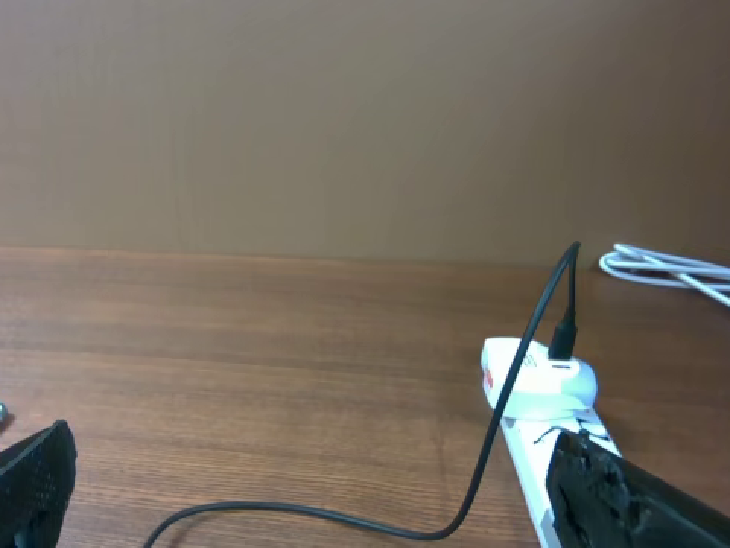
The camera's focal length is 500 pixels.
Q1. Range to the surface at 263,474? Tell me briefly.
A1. Approximately 31.8 cm.

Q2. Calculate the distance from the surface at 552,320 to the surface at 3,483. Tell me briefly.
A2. 51.5 cm

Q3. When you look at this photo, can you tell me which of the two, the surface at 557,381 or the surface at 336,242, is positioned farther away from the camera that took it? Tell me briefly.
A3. It would be the surface at 336,242.

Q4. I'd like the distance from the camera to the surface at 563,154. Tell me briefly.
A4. 58.8 cm, roughly.

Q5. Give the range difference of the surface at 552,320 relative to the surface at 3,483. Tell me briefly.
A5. The surface at 552,320 is farther by 45.4 cm.

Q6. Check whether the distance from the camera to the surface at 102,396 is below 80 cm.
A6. yes

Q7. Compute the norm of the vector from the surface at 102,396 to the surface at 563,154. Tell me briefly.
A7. Just about 53.8 cm.

